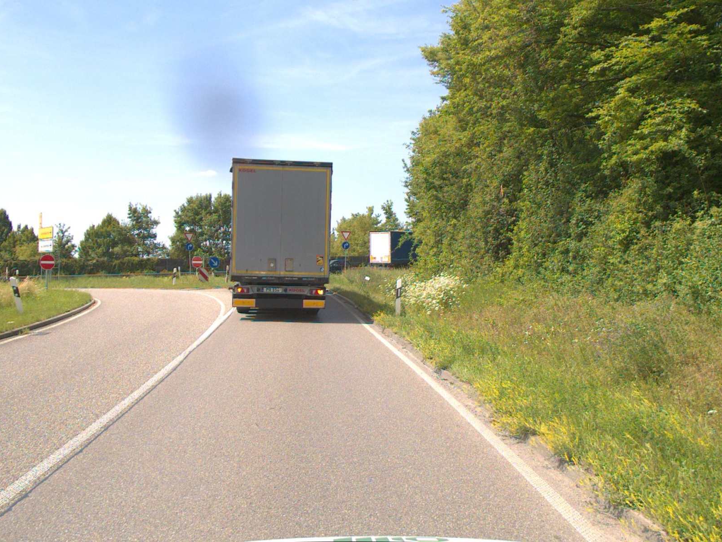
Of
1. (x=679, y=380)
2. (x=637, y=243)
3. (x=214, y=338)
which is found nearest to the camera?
(x=679, y=380)

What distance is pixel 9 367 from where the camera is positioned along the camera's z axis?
10785mm

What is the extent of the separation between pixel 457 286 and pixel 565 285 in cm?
573

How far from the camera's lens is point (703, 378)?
8140 mm

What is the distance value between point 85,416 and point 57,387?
1.82m

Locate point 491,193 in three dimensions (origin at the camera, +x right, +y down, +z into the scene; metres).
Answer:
(4.13, -2.32, 23.08)

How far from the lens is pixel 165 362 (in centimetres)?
1104

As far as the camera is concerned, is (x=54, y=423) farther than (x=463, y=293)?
No

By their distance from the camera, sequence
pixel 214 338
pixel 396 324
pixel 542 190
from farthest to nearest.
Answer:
1. pixel 542 190
2. pixel 396 324
3. pixel 214 338

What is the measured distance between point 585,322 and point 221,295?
2081cm

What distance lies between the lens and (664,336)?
9.74 m

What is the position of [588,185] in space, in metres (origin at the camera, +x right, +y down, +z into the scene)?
(5.20, -1.85, 16.71)

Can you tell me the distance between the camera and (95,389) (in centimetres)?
883

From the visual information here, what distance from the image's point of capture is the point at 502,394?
7.21m

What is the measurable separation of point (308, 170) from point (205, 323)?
4447 millimetres

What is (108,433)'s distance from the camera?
256 inches

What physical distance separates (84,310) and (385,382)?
577 inches

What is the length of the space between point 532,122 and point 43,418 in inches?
589

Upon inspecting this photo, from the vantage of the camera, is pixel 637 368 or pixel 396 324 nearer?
pixel 637 368

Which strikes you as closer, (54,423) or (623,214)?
(54,423)

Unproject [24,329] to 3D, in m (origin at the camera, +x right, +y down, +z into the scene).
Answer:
(-7.20, 1.19, 15.51)

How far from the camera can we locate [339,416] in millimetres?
7381

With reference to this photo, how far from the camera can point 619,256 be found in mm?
13613
